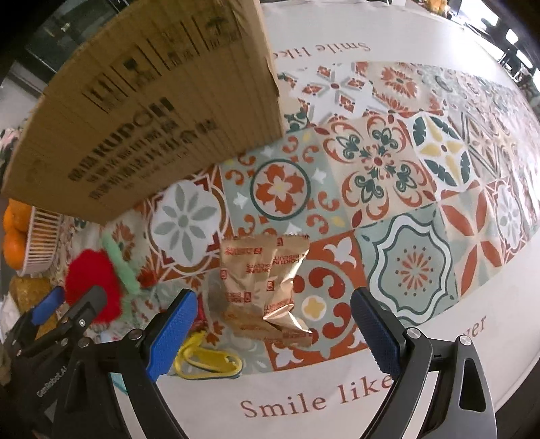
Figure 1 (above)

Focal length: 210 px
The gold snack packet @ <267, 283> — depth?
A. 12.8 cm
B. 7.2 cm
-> A.
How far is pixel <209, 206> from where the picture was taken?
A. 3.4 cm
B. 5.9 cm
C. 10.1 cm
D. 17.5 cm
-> D.
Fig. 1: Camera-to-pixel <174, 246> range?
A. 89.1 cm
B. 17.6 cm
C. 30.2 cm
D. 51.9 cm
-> B.
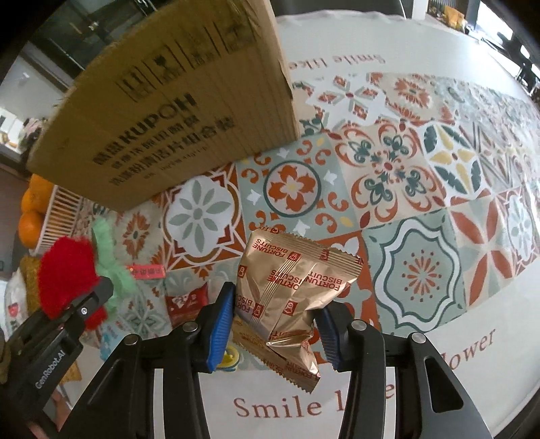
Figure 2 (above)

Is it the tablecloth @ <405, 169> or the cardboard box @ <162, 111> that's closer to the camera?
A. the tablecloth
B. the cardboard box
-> B.
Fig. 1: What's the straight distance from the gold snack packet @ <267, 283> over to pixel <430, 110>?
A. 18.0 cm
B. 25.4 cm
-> B.
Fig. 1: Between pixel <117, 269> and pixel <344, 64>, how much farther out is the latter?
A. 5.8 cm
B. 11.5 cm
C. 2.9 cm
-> C.
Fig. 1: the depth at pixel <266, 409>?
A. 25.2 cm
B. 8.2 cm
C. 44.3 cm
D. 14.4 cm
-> D.
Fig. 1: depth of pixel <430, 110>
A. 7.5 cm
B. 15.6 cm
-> B.
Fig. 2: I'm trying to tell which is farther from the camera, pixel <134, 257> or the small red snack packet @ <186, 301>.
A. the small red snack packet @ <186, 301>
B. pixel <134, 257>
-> B.
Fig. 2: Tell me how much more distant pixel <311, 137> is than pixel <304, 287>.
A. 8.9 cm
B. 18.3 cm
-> A.
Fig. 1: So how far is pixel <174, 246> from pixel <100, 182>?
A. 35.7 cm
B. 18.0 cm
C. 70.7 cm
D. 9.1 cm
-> D.
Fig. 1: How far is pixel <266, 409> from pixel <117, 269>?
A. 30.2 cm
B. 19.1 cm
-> B.
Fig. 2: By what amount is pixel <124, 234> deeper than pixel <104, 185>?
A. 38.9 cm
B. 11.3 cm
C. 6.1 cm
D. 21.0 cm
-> C.
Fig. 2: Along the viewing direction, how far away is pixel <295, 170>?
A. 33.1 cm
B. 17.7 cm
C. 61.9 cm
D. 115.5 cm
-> B.
